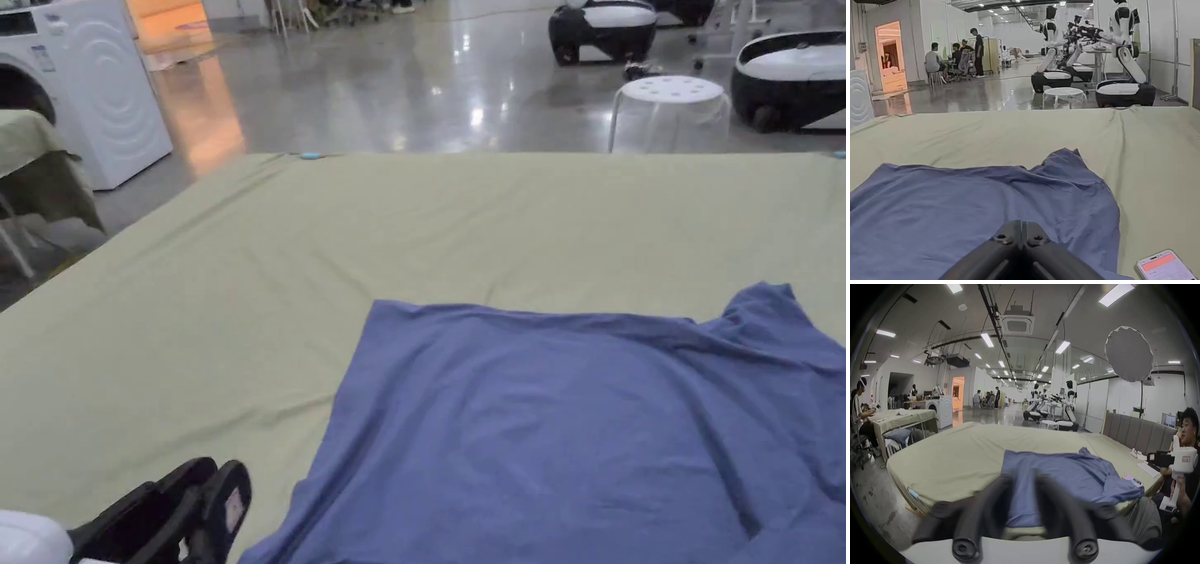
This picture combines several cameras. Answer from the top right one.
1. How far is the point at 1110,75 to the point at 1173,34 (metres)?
Roughly 2.507 metres.
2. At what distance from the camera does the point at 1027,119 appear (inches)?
The depth is 41.8 inches.
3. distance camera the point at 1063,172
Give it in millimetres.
The point at 1063,172 sits about 544 millimetres away.
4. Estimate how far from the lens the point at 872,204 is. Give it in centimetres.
It's 45.0 centimetres away.
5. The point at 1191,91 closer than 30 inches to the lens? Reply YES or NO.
NO
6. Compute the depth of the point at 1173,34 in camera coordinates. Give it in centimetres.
282.6 centimetres, roughly.
